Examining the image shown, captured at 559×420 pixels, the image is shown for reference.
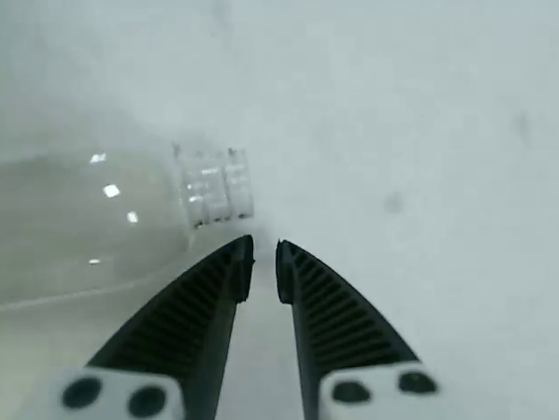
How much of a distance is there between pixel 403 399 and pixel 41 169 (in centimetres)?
13.2

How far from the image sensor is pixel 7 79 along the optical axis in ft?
0.427

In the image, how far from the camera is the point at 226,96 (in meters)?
0.139

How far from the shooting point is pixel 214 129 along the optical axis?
0.141 m

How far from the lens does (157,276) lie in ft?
0.497

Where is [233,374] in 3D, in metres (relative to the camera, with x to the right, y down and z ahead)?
(-0.018, 0.065, 0.161)

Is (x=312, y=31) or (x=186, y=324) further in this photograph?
(x=312, y=31)

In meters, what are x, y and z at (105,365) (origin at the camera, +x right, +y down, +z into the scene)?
(-0.035, 0.031, 0.082)

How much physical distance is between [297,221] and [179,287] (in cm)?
5.7

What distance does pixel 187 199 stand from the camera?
0.145 m

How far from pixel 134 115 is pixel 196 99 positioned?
2.2 centimetres

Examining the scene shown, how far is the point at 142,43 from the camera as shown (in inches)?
5.23

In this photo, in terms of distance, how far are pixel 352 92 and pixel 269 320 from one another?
0.090 metres

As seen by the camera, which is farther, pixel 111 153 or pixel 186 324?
pixel 111 153

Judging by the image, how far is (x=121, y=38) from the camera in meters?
0.132

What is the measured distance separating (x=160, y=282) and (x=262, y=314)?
4.0cm

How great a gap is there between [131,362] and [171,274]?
0.070 m

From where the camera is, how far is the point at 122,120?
5.48 inches

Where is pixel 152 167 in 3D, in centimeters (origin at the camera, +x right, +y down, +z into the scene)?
(-4.4, -1.5, 14.2)

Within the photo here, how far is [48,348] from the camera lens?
15.6cm
